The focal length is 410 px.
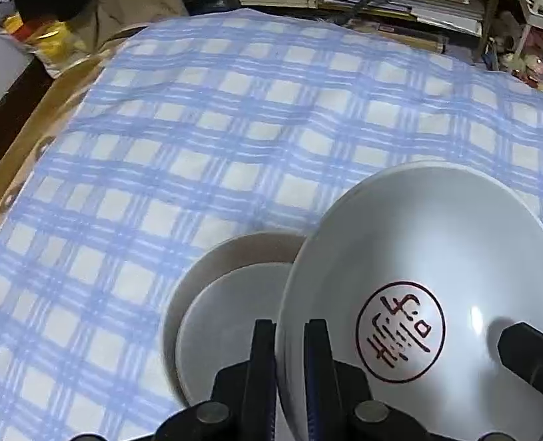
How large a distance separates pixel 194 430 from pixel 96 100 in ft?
1.476

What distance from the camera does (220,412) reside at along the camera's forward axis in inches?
3.08

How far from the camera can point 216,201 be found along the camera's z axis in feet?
1.110

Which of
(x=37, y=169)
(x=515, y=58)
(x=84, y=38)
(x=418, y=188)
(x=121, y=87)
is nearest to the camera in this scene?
(x=418, y=188)

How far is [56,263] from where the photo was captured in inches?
13.06

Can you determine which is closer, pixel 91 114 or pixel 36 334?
pixel 36 334

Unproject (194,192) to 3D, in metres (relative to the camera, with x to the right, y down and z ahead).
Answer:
(-0.065, -0.024, 0.344)

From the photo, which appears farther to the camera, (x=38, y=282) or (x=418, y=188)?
(x=38, y=282)

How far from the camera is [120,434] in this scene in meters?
0.260

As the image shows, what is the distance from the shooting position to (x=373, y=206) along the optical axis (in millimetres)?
138

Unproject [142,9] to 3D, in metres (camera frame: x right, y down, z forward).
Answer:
(-0.349, -0.562, 0.962)

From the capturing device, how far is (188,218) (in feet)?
1.090

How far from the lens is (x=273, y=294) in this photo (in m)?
0.235

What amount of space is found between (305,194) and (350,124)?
8.8 centimetres

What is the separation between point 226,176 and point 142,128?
0.366 feet

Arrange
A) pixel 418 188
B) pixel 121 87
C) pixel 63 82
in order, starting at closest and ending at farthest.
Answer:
pixel 418 188
pixel 121 87
pixel 63 82

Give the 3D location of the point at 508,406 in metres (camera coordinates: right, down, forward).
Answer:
(0.094, 0.075, 0.133)

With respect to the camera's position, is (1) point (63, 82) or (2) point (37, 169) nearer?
(2) point (37, 169)

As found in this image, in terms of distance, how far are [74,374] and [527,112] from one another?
49.3cm

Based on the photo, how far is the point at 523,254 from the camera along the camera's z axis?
0.139 m

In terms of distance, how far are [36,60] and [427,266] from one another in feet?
4.292

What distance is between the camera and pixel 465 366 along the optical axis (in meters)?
0.150

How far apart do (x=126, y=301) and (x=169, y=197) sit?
0.095 meters
